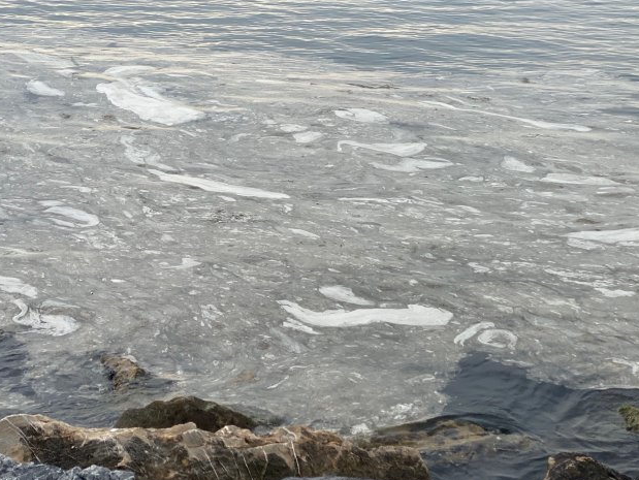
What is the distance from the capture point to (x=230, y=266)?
6.15 m

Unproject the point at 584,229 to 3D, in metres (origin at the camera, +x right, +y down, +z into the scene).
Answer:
(1.89, -0.07, 6.79)

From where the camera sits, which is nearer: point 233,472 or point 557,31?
point 233,472

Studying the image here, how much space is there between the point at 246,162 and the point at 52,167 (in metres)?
1.62

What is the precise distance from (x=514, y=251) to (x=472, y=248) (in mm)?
282

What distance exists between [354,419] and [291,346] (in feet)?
2.74

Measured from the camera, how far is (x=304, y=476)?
11.5ft

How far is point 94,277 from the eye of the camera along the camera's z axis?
601 centimetres

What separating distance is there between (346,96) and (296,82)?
1.05 meters

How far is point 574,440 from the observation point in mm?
4420

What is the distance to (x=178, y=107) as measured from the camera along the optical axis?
9938 millimetres

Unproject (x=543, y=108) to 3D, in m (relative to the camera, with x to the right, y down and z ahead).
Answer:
(2.43, -1.42, 10.34)

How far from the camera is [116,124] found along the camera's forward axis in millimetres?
9316

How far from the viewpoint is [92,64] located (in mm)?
12055

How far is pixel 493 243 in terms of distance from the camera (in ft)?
21.5

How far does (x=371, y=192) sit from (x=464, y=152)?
1403 mm

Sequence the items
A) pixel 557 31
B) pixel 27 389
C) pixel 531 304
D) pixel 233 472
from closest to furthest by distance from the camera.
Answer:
1. pixel 233 472
2. pixel 27 389
3. pixel 531 304
4. pixel 557 31

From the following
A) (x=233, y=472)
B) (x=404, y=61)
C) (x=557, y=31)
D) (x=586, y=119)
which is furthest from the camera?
(x=557, y=31)

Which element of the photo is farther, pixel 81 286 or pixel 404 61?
pixel 404 61

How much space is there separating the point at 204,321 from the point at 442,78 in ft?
23.9

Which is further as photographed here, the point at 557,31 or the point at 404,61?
the point at 557,31

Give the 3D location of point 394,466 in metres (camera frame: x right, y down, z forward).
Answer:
(0.30, 0.89, 3.79)

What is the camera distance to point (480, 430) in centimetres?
450
